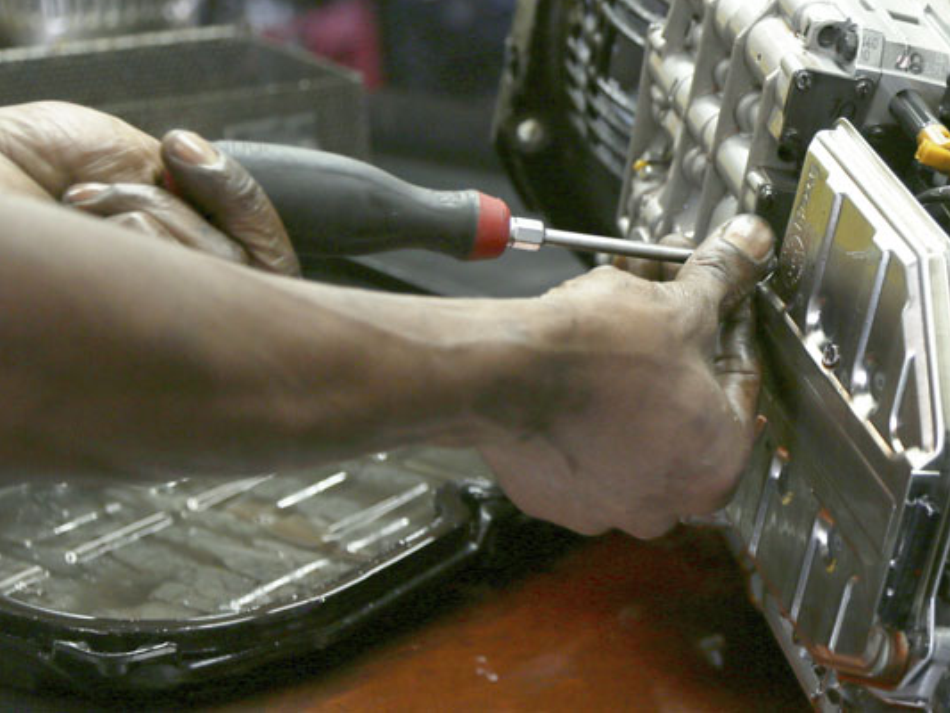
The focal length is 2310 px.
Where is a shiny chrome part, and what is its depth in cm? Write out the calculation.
Location: (854, 421)
Opposite edges: (843, 672), (865, 143)
Apparent span = √((865 − 843)² + (672 − 143)²) = 529 px
Physical span ≈ 18.4 cm
Depth = focal length × physical span ÷ apparent span = 2310 × 18.4 ÷ 529 = 80.3 cm
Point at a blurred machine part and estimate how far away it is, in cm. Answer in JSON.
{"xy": [93, 0], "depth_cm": 169.4}
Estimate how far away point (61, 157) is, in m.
0.85
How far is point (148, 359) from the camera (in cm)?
68.1
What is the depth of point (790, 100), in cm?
87.5
